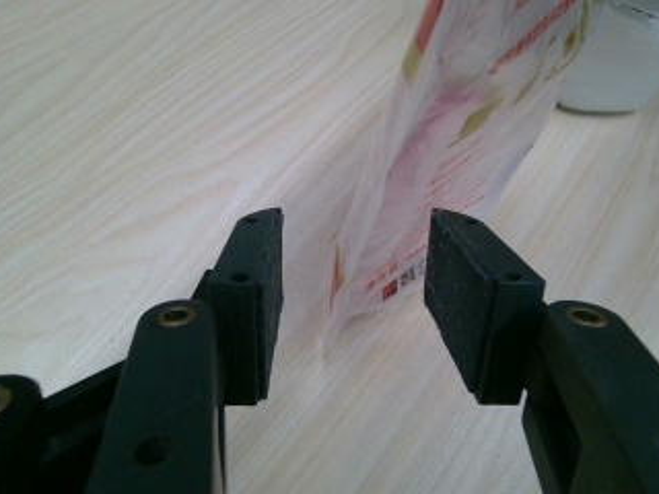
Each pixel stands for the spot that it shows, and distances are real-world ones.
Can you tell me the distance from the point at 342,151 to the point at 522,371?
0.181 metres

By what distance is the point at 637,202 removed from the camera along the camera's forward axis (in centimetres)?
24.7

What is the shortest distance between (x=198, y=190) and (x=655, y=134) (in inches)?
10.89

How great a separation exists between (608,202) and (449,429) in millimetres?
158

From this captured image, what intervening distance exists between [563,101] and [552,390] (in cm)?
25.1

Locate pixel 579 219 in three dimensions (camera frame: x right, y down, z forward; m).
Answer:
(0.133, -0.015, 0.237)

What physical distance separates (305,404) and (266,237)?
0.104m

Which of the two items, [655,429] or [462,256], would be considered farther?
[462,256]

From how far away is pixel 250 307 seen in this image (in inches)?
3.11

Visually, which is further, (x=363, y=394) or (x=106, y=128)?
(x=106, y=128)

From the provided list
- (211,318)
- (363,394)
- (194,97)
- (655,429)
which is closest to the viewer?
(655,429)

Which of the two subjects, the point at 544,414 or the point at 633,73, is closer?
the point at 544,414

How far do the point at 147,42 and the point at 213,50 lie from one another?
0.041 metres

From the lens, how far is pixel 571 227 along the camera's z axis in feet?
0.766

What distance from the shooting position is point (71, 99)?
0.245 meters

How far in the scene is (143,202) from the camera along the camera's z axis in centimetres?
21.6

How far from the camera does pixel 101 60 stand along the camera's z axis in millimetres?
264

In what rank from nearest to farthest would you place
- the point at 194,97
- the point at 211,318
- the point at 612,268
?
the point at 211,318 → the point at 612,268 → the point at 194,97

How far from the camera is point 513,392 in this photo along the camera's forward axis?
8.5 cm

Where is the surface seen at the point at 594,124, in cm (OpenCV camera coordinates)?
(16.4, -7.6, 27.6)

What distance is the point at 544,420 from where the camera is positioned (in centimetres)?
7.4

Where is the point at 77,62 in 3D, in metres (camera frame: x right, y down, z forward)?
(-0.148, -0.108, 0.260)

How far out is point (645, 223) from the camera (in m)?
0.240
